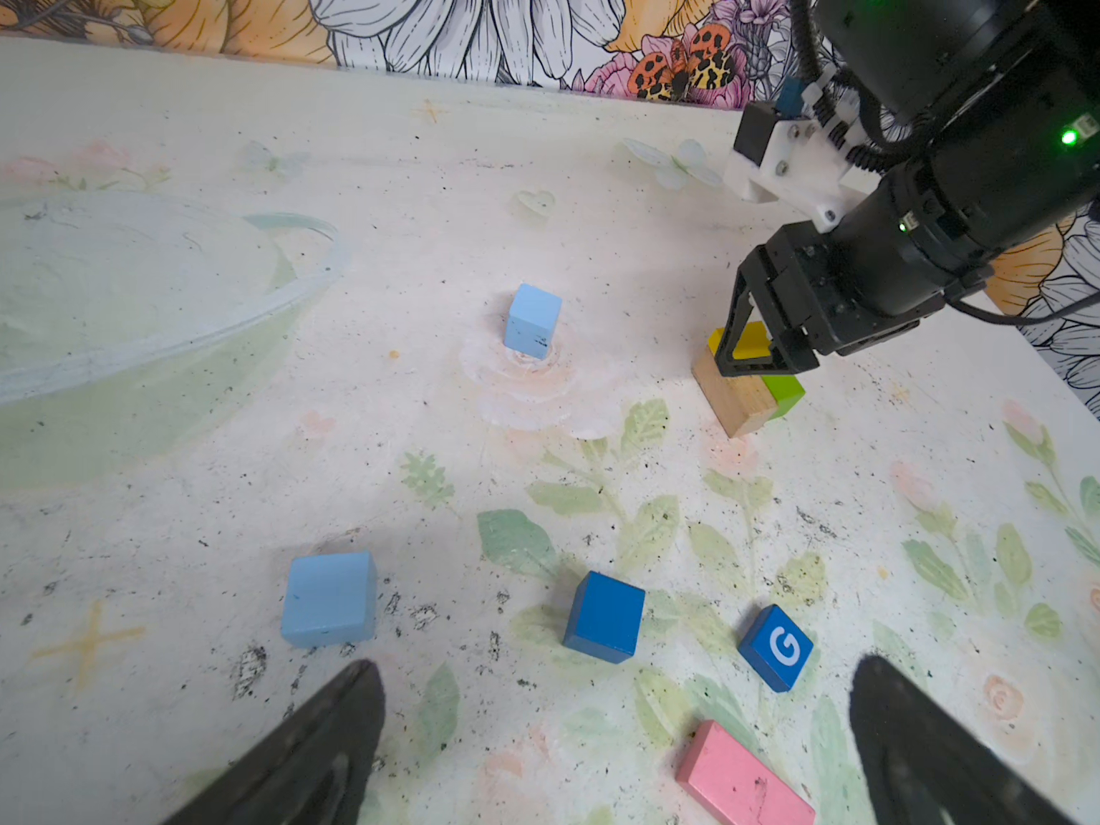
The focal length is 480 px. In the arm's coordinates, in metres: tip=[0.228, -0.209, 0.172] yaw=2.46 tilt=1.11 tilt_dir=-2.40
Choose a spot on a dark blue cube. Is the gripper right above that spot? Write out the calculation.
Dark blue cube: at (604, 616)
Spot straight below the gripper: (515, 749)
Error right in the picture ~ 0.032 m
Error up in the picture ~ 0.048 m
Picture right, in the arm's axes = (cos(yaw), sin(yaw)) = (cos(2.46), sin(2.46)) = (-0.777, 0.630)
Picture up, in the arm's axes = (-sin(yaw), cos(yaw)) = (-0.630, -0.777)
Move = error right * picture right + error up * picture up = 0.032 * (-0.777, 0.630) + 0.048 * (-0.630, -0.777) = (-0.055, -0.017) m
Goal = tip + move = (0.228, -0.209) + (-0.055, -0.017) = (0.173, -0.226) m
Length of the move = sqrt((-0.055)**2 + (-0.017)**2) = 0.058 m
Lined up (within 0.02 m)? 0.058 >= 0.02, so no
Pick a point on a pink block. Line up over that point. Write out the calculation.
Pink block: at (745, 788)
Spot straight below the gripper: (515, 749)
Error right in the picture ~ 0.106 m
Error up in the picture ~ -0.015 m
Picture right, in the arm's axes = (cos(yaw), sin(yaw)) = (cos(2.46), sin(2.46)) = (-0.777, 0.630)
Picture up, in the arm's axes = (-sin(yaw), cos(yaw)) = (-0.630, -0.777)
Move = error right * picture right + error up * picture up = 0.106 * (-0.777, 0.630) + (-0.015) * (-0.630, -0.777) = (-0.073, 0.078) m
Goal = tip + move = (0.228, -0.209) + (-0.073, 0.078) = (0.155, -0.131) m
Length of the move = sqrt((-0.073)**2 + 0.078**2) = 0.107 m
Already lined up (within 0.02 m)? 0.107 >= 0.02, so no
